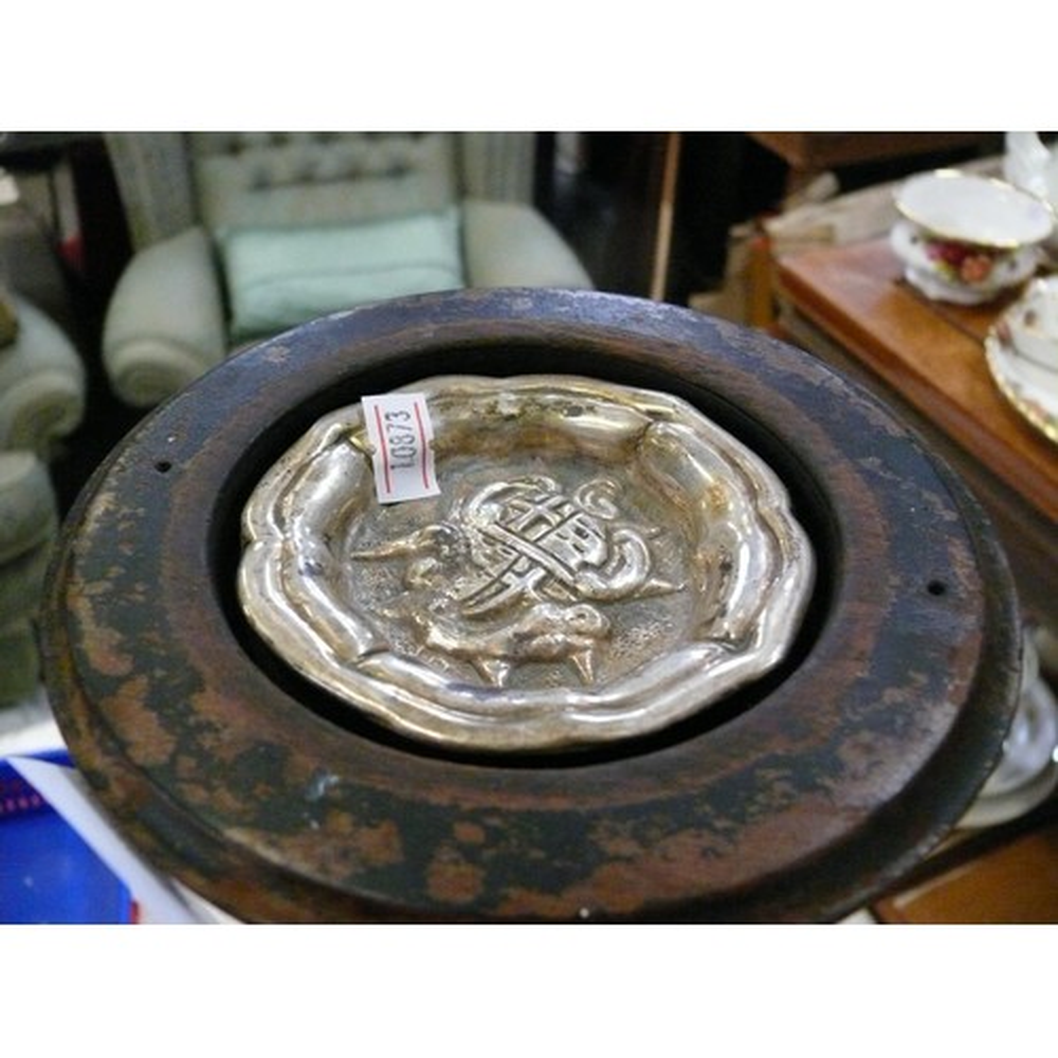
Input: Give the true size of the green cushion located at [335, 267] along its longest axis. I need it in centimeters.
Output: 42cm
Input: Work out how far the green cushion located at [335, 267] is from the camera's viewpoint. I need it in centimeters.
Output: 308cm
Input: Give me the depth of the upholstered sofa located at [307, 238]. I need it in centimeters.
Output: 316cm
